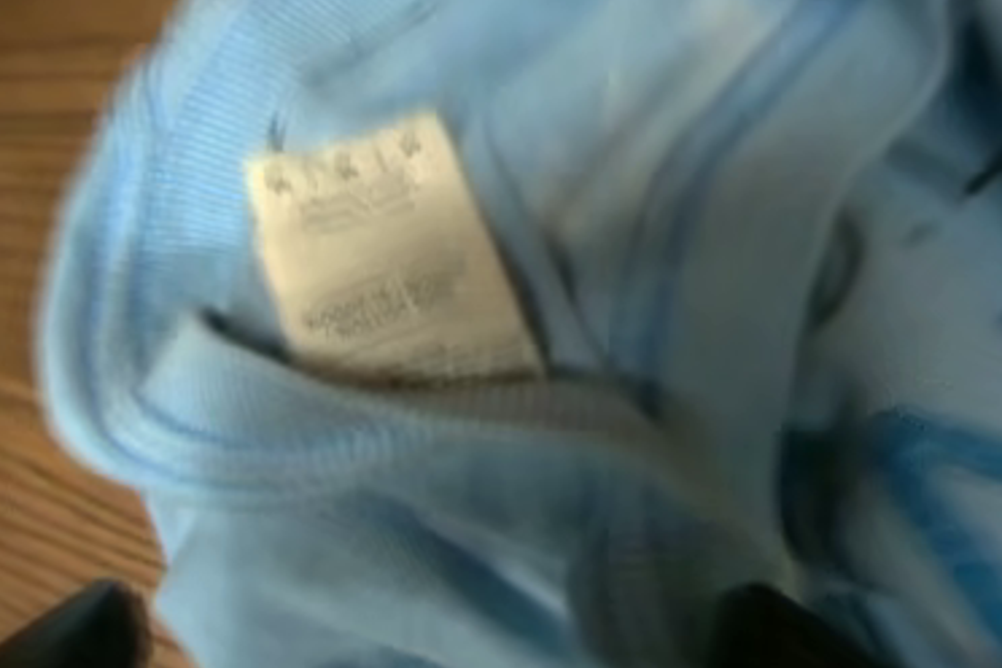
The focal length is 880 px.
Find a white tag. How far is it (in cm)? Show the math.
Location: (391, 289)
Opposite edges: (348, 140), (422, 380)
Size in the image = √((422 − 348)² + (380 − 140)²) = 251 px
Physical size ≈ 4.9 cm
Distance from the camera = focal length × physical size / size in the image = 880 × 4.9 / 251 = 17.2 cm
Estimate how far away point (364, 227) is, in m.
0.164
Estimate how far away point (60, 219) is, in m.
0.209
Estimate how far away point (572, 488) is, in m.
0.142
